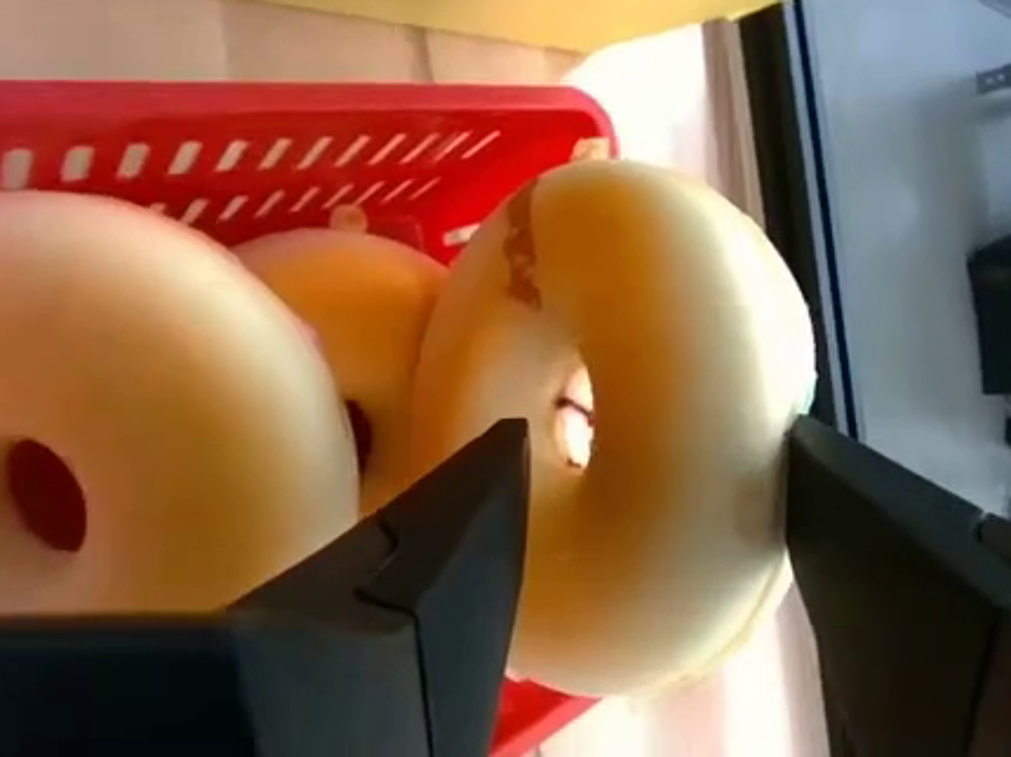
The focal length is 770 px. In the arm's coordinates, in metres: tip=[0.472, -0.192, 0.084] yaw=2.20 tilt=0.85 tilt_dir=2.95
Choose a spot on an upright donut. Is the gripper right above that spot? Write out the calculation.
Upright donut: at (638, 419)
Going straight down, the gripper lands at: (674, 456)
Gap right in the picture ≈ -0.011 m
Gap up in the picture ≈ 0.004 m
Picture right, in the arm's axes = (cos(yaw), sin(yaw)) = (cos(2.20), sin(2.20)) = (-0.589, 0.808)
Picture up, in the arm's axes = (-sin(yaw), cos(yaw)) = (-0.808, -0.589)
Move = gap right · picture right + gap up · picture up = -0.011 · (-0.589, 0.808) + 0.004 · (-0.808, -0.589) = (0.003, -0.011) m
Target = tip + move = (0.472, -0.192) + (0.003, -0.011) = (0.475, -0.203) m
Length of the move = √(0.003² + (-0.011)²) = 0.011 m
Lined up (within 0.02 m)? 0.011 < 0.02, so yes
